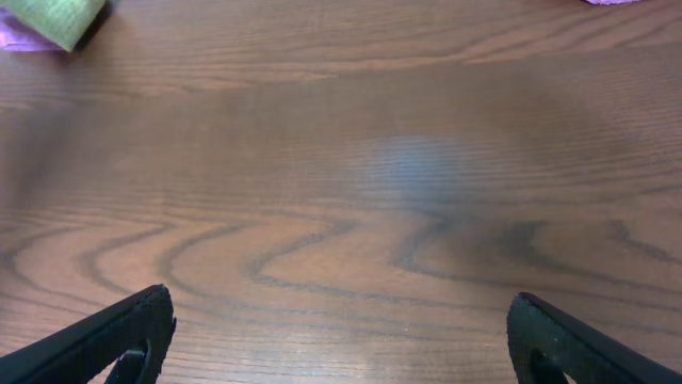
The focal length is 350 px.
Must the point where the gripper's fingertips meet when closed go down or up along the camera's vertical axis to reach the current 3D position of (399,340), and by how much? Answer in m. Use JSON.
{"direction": "down", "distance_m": 0.084}

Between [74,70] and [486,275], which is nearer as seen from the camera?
[486,275]

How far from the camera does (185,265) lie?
0.340 m

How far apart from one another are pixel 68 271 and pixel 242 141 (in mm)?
231

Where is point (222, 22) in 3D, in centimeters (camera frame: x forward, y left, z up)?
(48.7, 16.4, 23.7)

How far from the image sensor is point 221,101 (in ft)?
1.383

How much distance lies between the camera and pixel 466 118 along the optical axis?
13.45 inches

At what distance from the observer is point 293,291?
307mm

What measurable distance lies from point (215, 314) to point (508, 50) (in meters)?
0.395

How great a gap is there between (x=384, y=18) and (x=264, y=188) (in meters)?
0.256

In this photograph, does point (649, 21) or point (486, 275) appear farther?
point (649, 21)

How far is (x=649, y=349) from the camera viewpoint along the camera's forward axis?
0.779ft

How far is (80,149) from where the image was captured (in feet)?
1.443

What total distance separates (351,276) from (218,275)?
0.417ft

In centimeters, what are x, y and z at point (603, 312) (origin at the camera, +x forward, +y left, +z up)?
(25.2, -19.5, -8.9)

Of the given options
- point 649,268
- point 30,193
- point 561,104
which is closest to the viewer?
point 649,268

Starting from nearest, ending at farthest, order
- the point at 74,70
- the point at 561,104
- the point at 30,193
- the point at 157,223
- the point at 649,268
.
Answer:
the point at 649,268, the point at 561,104, the point at 157,223, the point at 30,193, the point at 74,70

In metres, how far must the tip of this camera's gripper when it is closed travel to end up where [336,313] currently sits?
0.208

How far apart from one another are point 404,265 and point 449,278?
3.8 cm

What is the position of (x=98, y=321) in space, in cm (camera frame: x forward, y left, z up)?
(6.9, 4.9, -2.7)

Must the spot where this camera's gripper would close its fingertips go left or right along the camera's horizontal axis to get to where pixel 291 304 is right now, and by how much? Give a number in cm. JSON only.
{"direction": "left", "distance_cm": 4.0}

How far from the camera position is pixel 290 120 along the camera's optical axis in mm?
387

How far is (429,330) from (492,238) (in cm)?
9.2

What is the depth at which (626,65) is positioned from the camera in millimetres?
329

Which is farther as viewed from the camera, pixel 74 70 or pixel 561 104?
pixel 74 70

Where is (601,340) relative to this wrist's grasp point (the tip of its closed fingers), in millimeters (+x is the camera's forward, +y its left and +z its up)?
(-27, -52, 5)

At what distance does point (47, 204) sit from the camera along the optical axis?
1.354 ft
